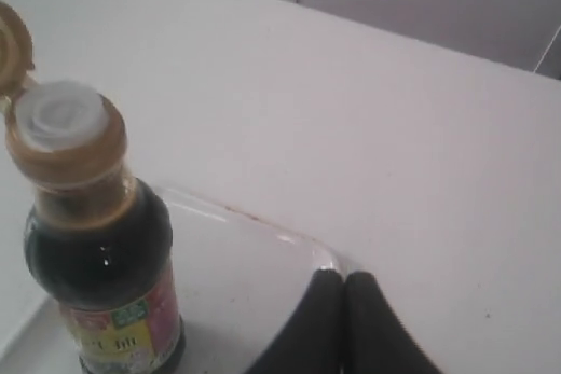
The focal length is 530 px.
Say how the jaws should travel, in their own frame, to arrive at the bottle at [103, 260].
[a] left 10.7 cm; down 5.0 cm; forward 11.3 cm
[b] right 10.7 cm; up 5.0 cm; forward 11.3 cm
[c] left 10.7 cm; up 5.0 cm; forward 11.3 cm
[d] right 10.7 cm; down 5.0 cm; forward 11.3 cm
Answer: [a]
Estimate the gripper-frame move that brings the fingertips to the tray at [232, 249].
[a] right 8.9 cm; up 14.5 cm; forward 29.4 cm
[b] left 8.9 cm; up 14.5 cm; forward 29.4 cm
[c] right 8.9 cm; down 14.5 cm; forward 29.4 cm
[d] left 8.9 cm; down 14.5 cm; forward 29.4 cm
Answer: [d]
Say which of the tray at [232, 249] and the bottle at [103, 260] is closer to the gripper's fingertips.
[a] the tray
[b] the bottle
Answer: [b]
